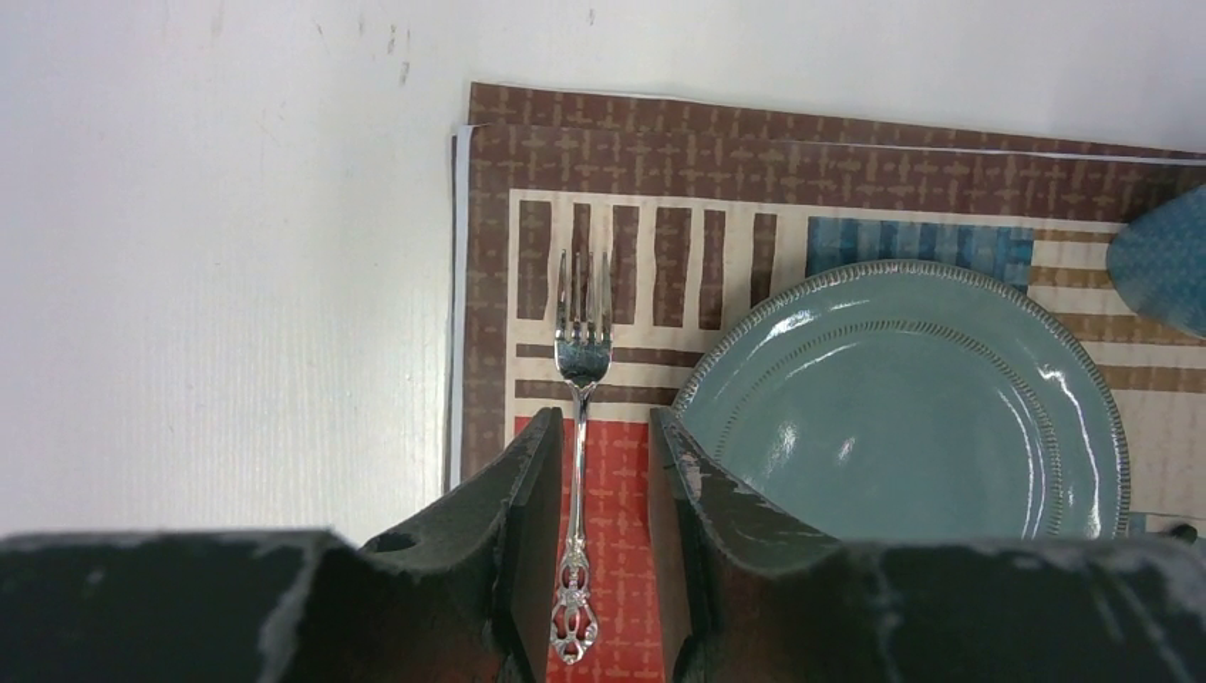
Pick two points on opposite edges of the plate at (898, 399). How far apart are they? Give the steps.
True span ≈ 19.9 cm
Edges: (676, 400), (1111, 400)
Span in the image = 1111 - 676 = 435 px
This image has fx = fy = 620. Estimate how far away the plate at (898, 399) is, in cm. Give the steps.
Distance = focal length * true span / span in the image = 620 * 19.9 / 435 = 28.4 cm
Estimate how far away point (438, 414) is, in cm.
29.8
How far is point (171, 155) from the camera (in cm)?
28.5
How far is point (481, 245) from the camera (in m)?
0.289
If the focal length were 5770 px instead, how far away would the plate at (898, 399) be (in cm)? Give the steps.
Distance = focal length * true span / span in the image = 5770 * 19.9 / 435 = 264.0 cm
